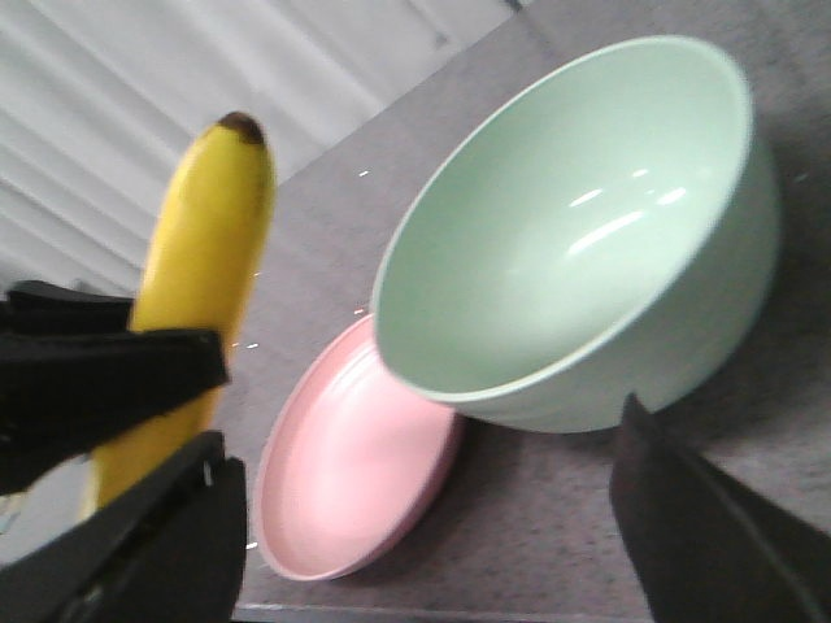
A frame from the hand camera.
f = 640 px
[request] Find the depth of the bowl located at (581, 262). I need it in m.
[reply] 0.365 metres.
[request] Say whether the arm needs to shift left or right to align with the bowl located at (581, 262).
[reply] Right.
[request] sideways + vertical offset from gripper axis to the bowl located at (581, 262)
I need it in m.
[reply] 0.092 metres right, then 0.039 metres down.
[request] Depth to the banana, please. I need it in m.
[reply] 0.209 metres.
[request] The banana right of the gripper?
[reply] Nope.
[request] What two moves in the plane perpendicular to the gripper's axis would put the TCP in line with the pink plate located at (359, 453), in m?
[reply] 0.041 metres left, then 0.183 metres down.
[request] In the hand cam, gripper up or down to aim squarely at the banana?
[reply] Up.
